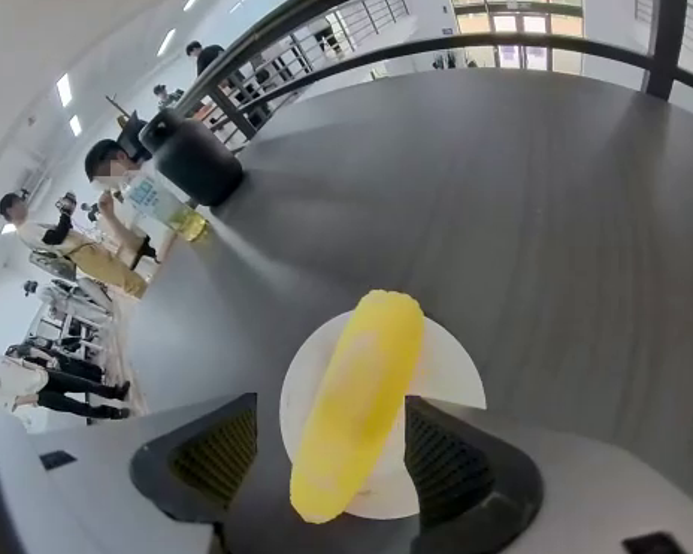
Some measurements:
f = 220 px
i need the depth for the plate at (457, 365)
~13.9cm

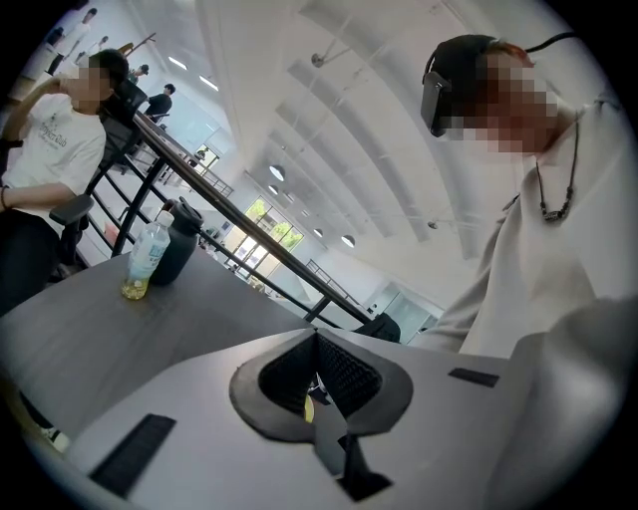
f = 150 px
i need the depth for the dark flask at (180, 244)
~30.4cm

